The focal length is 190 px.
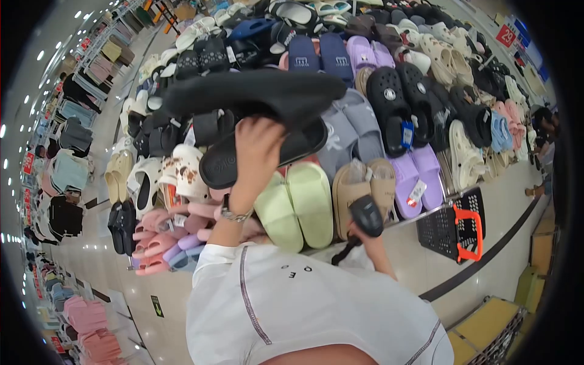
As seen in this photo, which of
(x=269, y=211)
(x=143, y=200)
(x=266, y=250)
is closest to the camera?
(x=266, y=250)

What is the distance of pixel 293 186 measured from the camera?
1.637 ft

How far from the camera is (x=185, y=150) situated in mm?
536

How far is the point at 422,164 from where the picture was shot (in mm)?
470

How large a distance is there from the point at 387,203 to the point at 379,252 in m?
0.167

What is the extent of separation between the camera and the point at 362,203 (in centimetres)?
35.6

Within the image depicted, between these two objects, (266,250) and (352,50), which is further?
(352,50)

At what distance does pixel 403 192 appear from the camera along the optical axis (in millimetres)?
495

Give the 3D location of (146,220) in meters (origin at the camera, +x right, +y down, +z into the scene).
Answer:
(-0.494, 0.137, 0.546)

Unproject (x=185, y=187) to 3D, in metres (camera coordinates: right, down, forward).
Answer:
(-0.311, 0.011, 0.552)

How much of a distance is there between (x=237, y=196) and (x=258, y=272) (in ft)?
0.400

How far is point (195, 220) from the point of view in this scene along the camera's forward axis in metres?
0.571

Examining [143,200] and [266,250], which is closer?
[266,250]

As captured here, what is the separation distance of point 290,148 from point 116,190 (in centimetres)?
88.0

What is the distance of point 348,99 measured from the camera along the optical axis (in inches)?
18.95

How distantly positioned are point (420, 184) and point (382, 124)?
0.238 metres

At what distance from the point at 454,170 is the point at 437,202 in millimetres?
138

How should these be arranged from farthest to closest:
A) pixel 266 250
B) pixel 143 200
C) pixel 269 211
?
1. pixel 143 200
2. pixel 269 211
3. pixel 266 250

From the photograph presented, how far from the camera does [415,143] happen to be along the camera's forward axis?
50.0cm

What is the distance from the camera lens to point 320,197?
0.479 m

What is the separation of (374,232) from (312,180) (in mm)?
210

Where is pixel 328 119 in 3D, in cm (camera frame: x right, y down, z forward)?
(12.4, -16.7, 45.8)
